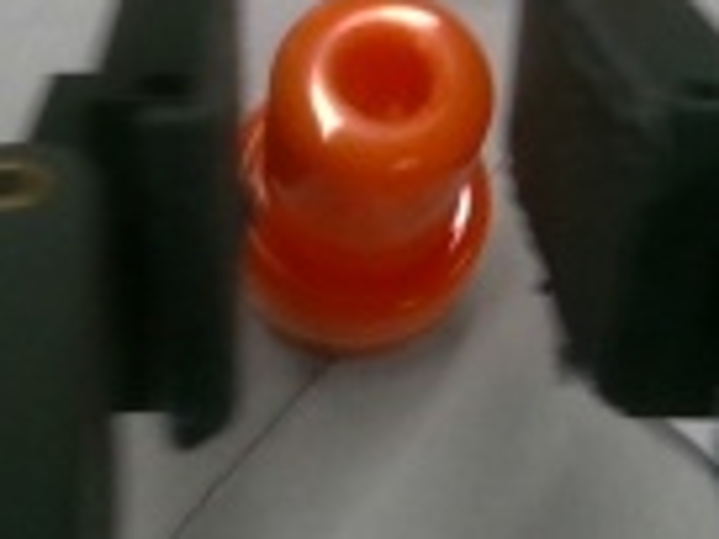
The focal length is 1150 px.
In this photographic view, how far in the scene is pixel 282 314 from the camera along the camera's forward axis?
10.8cm

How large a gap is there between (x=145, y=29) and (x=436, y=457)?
0.181ft

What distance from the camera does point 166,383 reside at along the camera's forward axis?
8.0cm

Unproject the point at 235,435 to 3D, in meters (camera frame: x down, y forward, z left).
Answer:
(0.016, 0.113, 0.012)

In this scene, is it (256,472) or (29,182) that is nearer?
(29,182)

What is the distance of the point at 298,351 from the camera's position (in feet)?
0.383

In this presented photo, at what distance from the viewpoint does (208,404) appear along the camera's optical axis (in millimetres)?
81

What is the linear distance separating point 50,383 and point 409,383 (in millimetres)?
65

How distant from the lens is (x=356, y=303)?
0.330 feet

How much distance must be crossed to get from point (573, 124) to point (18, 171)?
39mm

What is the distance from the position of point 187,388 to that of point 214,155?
1.7 centimetres

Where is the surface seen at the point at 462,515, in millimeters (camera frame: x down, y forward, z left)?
(23, 113, -10)

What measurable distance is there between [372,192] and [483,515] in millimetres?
39

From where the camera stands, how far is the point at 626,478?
0.379ft

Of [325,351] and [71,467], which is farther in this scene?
[325,351]

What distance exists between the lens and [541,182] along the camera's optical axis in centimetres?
9.2

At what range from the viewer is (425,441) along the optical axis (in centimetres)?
11.5

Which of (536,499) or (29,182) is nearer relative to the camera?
(29,182)

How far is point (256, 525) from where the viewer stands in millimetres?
110

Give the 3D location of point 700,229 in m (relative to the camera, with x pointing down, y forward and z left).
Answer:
(-0.003, 0.074, -0.022)
